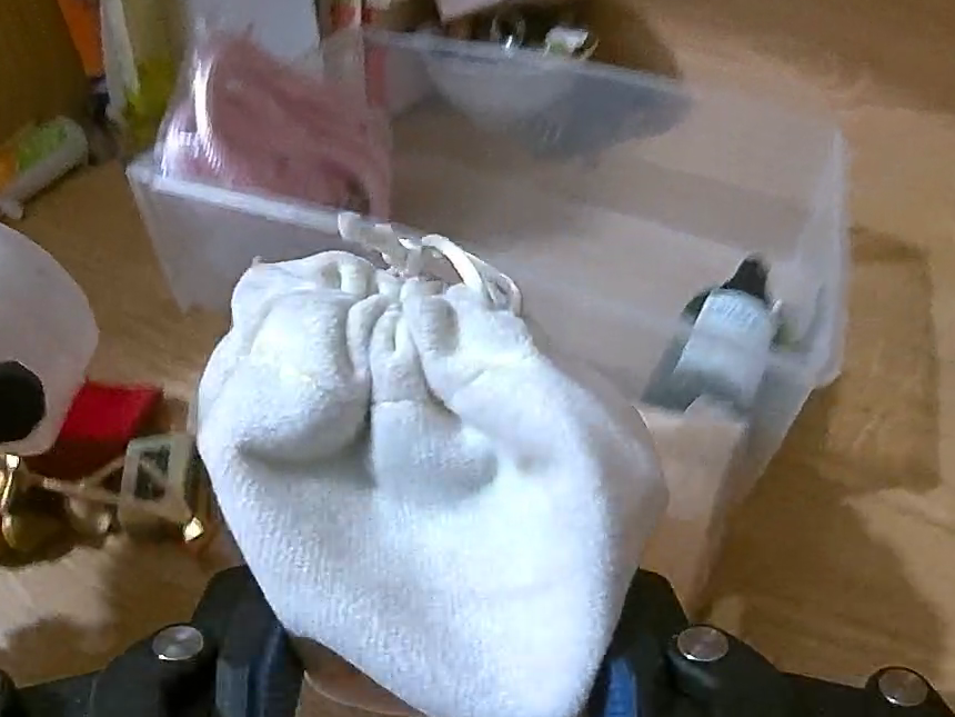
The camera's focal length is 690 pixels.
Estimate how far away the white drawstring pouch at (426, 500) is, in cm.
8.8
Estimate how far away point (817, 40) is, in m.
0.332
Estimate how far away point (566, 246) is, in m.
0.319
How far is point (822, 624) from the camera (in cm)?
17.8
